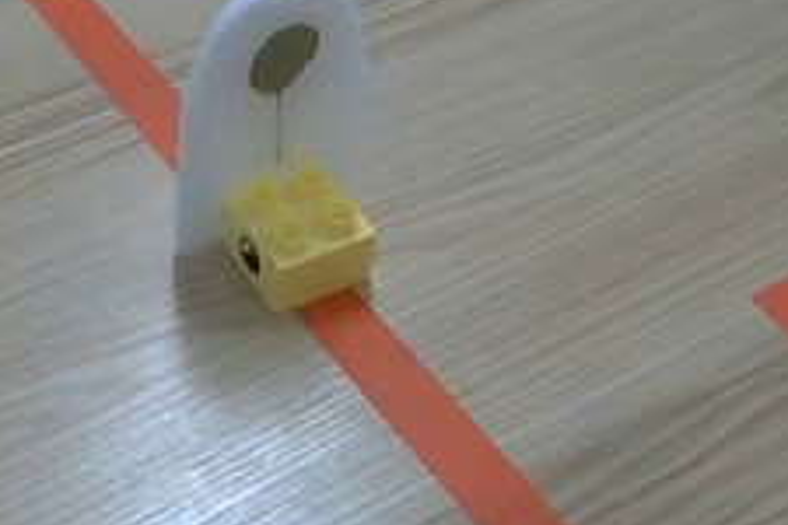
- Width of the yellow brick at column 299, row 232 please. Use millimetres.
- 36 millimetres wide.
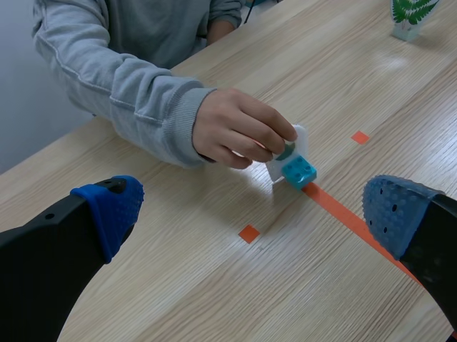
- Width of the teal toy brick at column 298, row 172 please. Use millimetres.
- 36 millimetres wide.
